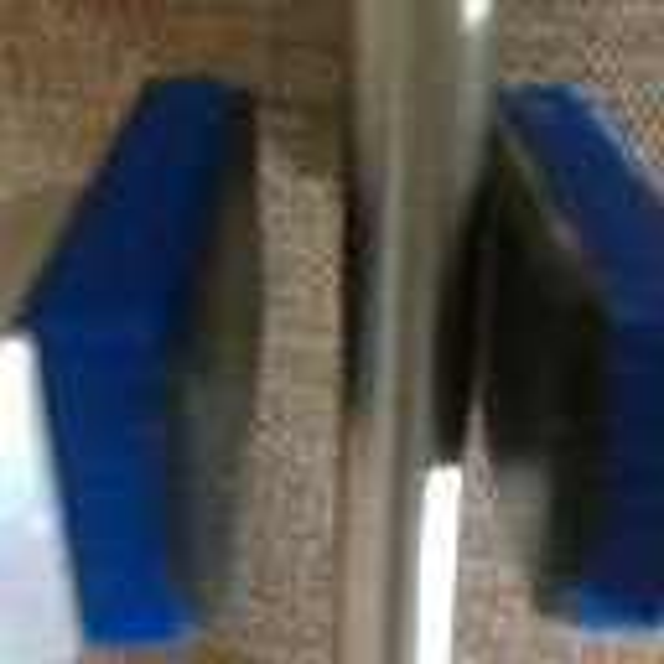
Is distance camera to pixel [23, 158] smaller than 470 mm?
yes

